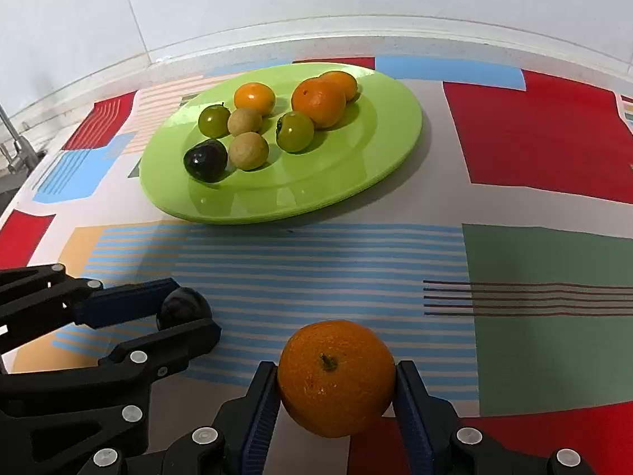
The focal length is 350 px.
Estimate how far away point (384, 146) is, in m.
0.211
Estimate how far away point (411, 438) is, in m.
0.087
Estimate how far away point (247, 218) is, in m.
0.179
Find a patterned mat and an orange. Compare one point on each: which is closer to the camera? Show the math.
Patterned mat: pixel (556, 161), depth: about 21.8 cm
Orange: pixel (335, 377), depth: about 10.0 cm
Depths: 10.0 < 21.8
Closer: orange
